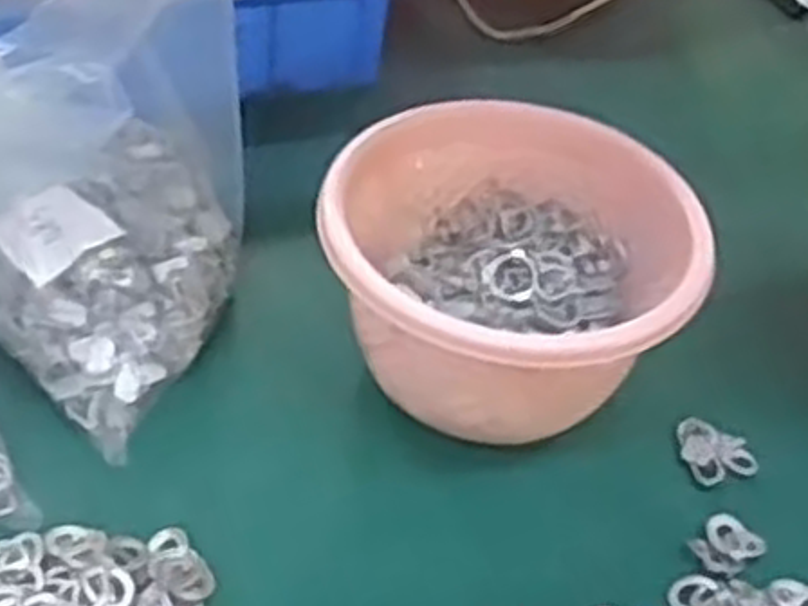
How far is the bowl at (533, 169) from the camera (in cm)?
51.5
